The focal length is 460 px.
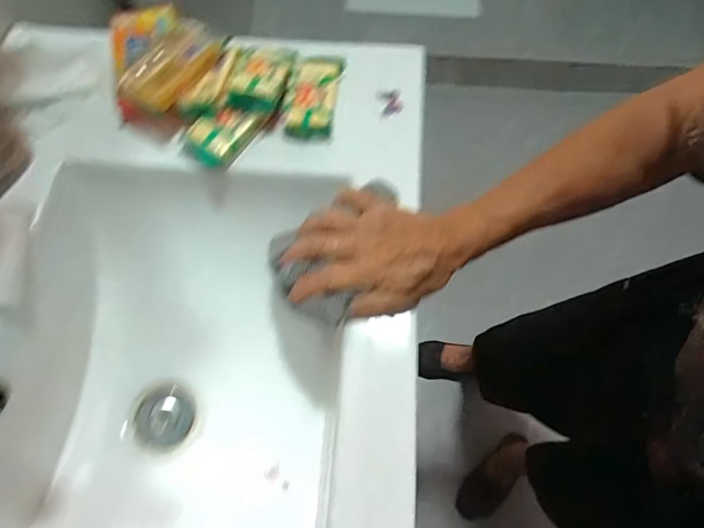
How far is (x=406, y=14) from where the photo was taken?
57.11 inches

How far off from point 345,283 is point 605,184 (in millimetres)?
207

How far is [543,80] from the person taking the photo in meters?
1.397

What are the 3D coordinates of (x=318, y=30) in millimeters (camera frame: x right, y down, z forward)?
(-106, -742, 1467)

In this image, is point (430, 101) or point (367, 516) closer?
point (367, 516)

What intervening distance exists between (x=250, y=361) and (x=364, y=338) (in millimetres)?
203

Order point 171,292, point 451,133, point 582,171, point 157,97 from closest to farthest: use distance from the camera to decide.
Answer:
point 582,171 → point 157,97 → point 171,292 → point 451,133

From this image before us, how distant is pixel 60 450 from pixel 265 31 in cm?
133.5

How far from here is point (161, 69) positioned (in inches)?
17.22

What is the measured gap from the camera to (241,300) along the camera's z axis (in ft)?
1.740

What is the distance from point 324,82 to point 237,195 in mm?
145

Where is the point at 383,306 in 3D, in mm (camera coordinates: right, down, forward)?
(26, 35, 376)

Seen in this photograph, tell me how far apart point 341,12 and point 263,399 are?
1.296m

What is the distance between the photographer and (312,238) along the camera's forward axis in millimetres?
392

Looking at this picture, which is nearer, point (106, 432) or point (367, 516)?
point (367, 516)

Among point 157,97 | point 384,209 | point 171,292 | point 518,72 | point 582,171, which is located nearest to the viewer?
point 582,171

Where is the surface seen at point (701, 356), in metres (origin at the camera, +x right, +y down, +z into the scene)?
(0.192, 0.051, 0.254)

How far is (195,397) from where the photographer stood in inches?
20.06

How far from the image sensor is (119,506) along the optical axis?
1.450 feet

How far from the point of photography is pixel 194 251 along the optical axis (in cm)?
50.9

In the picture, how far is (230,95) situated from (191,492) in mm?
393

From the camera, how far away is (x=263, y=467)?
1.608 ft

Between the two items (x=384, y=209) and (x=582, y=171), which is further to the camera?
(x=384, y=209)
